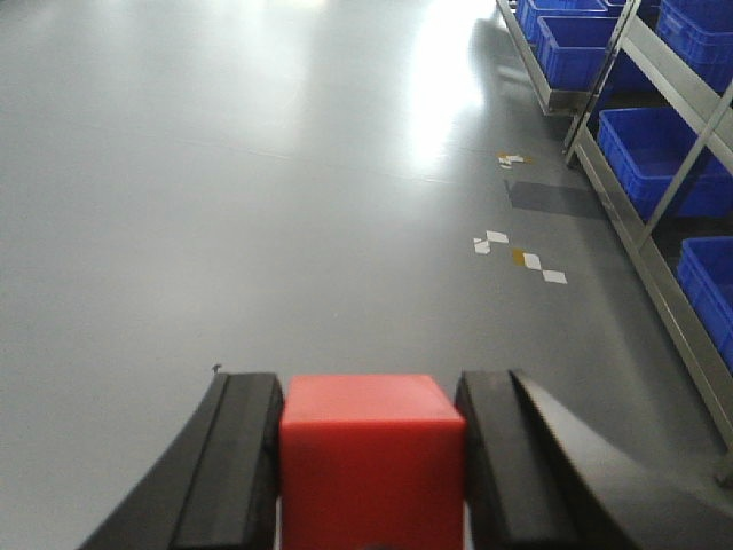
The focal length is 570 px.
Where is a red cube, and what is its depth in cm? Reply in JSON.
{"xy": [372, 441], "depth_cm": 10.0}
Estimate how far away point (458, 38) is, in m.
3.128
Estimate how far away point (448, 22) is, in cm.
331.2
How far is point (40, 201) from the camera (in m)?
1.607
